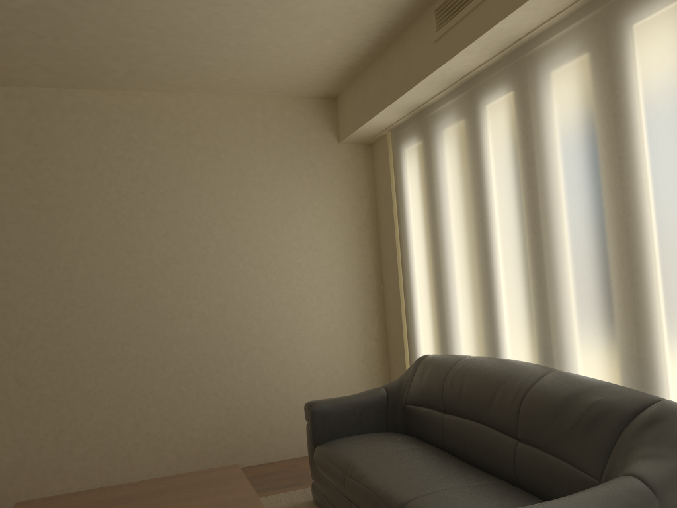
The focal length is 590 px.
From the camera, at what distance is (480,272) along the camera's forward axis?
363cm

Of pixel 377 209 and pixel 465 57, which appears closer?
pixel 465 57

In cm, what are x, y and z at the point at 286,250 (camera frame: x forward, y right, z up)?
(487, -43, 3)

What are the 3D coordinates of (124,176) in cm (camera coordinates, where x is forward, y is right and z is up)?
(449, -164, 60)

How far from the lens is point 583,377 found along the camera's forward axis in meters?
2.55

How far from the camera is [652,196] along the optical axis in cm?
241

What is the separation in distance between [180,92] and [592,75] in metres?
3.16

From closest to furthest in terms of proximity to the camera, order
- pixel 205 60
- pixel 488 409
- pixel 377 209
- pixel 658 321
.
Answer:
pixel 658 321, pixel 488 409, pixel 205 60, pixel 377 209

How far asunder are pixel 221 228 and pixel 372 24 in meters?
1.97

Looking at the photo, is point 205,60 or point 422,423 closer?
point 422,423

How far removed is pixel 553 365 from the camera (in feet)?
10.0

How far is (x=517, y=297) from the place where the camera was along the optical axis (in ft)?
10.8

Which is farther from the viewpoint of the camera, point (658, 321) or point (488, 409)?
point (488, 409)

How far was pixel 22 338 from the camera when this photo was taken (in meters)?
4.19

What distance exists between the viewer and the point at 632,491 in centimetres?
189

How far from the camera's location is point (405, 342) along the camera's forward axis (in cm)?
479

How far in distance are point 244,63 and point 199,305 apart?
1.86 m

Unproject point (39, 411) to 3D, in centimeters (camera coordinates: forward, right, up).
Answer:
(419, -213, -113)

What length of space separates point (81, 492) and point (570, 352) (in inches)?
97.9

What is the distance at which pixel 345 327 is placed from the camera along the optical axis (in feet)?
16.4

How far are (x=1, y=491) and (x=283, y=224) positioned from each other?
2.79m

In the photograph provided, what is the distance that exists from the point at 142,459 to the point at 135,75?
2.83 m

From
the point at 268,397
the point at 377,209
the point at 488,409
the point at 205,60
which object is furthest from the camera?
the point at 377,209
